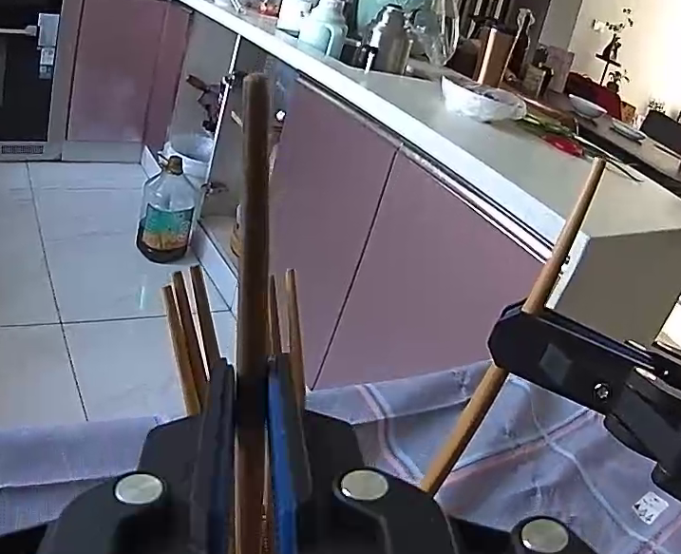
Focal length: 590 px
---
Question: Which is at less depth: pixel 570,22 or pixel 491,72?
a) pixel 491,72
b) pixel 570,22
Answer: a

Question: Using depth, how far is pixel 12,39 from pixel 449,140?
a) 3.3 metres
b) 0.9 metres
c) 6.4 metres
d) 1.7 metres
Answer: d

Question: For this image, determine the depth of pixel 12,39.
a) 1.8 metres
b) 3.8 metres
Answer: a

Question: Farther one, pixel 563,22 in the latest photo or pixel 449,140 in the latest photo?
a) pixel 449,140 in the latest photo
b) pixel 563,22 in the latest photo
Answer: b

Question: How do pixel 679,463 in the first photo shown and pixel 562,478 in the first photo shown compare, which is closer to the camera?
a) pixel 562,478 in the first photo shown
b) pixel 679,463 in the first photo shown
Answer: b

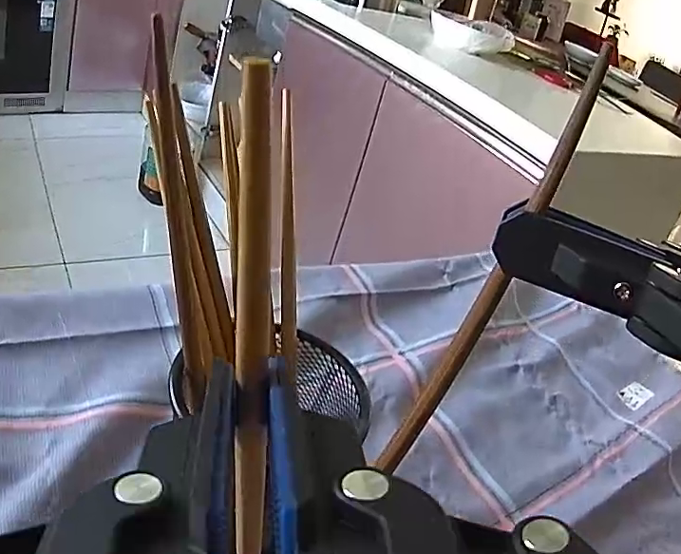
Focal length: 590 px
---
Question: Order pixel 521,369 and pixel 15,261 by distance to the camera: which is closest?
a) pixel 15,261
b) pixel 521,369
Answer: b

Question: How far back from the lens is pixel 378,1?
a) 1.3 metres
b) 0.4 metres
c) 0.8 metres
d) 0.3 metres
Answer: a

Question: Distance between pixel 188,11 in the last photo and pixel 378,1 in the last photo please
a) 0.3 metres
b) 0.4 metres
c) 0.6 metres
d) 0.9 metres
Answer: d

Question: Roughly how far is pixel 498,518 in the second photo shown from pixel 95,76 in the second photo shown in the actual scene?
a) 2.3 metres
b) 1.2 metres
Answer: a

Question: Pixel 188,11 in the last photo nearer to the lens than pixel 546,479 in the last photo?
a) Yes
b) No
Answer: b

